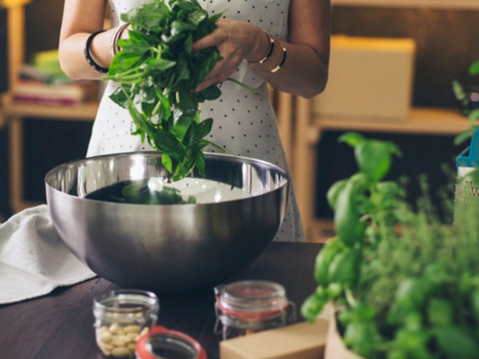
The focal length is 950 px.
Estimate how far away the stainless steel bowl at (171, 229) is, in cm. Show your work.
Endpoints: (49, 215), (285, 215)
Real size ≈ 29.5 cm
Size in pixels = 285 − 49 = 236 px
Distance = focal length × real size ÷ size in pixels = 950 × 29.5 ÷ 236 = 118.8 cm
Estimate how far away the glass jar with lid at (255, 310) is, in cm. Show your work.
Endpoints: (214, 328), (295, 309)
Real size ≈ 9.7 cm
Size in pixels = √((295 − 214)² + (328 − 309)²) = 83 px
Distance = focal length × real size ÷ size in pixels = 950 × 9.7 ÷ 83 = 111.0 cm
